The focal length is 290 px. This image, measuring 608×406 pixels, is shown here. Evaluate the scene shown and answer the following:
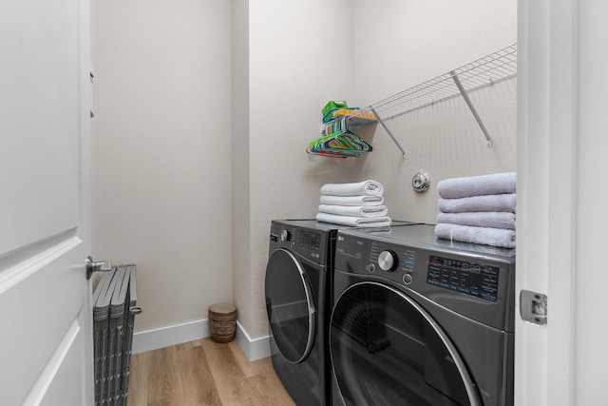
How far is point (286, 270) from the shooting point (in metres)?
1.51

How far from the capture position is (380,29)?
1845mm

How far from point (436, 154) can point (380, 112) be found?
508 millimetres

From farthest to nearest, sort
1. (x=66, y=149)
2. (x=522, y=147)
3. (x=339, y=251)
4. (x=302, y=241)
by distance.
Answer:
(x=302, y=241) → (x=339, y=251) → (x=66, y=149) → (x=522, y=147)

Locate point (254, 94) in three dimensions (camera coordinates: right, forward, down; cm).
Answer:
(-31, 182, -68)

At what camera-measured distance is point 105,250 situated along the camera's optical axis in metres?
1.83

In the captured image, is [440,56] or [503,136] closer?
[503,136]

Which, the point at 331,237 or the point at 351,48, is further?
the point at 351,48

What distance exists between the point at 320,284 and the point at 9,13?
1.14 metres

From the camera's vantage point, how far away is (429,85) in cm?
140

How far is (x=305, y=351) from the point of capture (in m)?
1.31

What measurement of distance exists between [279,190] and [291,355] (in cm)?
95

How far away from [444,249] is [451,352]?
0.25 meters

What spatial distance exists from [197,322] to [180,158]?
3.80ft

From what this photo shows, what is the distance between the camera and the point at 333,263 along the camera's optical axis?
1241 mm

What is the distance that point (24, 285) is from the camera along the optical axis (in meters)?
0.40

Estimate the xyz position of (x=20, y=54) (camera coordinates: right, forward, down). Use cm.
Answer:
(-39, 40, -20)

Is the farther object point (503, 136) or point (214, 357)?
point (214, 357)

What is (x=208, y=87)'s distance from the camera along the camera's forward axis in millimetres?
2105

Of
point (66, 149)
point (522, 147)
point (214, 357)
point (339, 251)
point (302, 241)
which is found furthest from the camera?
point (214, 357)

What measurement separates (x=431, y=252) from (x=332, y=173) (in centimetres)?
133

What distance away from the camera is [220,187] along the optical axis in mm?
2141

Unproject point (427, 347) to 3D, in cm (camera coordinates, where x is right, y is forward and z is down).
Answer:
(33, 78, 39)
